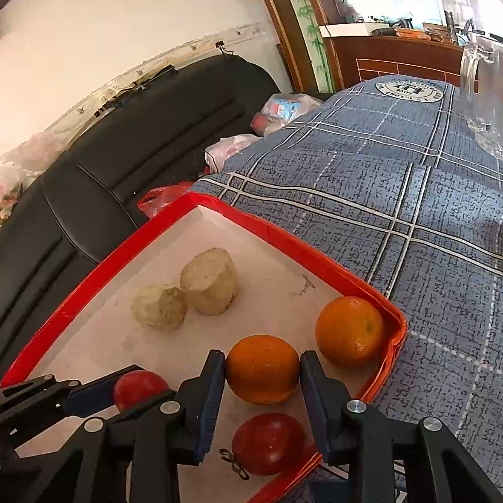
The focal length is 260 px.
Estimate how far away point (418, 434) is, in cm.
6.3
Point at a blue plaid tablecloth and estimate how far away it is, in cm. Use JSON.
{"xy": [403, 189], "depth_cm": 17.0}
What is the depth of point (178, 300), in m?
0.166
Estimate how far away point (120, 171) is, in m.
0.711
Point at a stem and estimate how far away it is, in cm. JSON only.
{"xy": [235, 463], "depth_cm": 9.8}
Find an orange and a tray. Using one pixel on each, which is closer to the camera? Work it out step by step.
Orange: at (263, 369), depth ≈ 10.9 cm
Tray: at (288, 248), depth ≈ 16.0 cm
Comparison: 10.9 < 16.0
Closer: orange
